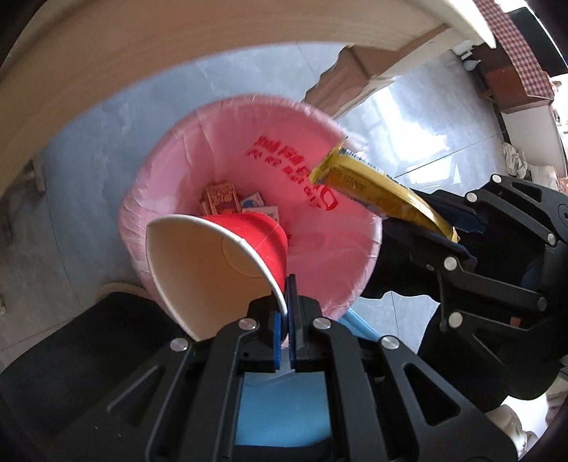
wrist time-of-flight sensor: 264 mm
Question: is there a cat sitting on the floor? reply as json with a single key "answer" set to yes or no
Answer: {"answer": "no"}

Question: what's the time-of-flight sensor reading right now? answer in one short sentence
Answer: the time-of-flight sensor reads 264 mm.

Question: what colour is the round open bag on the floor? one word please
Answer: pink

Question: I'd like the distance from the camera to point (447, 187). Answer in m. Answer in a sentence.
Answer: That's 0.720 metres.

Question: Depth estimate for the spot at (347, 85), please. Answer in m. Answer in a sentence.
Answer: I'd say 0.261 metres.

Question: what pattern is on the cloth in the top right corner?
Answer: small red and white checks

Question: The pink bag at (312, 149) nearer to the lens than the yellow snack wrapper at (376, 192)? (Y/N)
Answer: N

Question: which is nearer, point (240, 63) or point (368, 65)
Answer in a sentence.
Answer: I'd say point (368, 65).

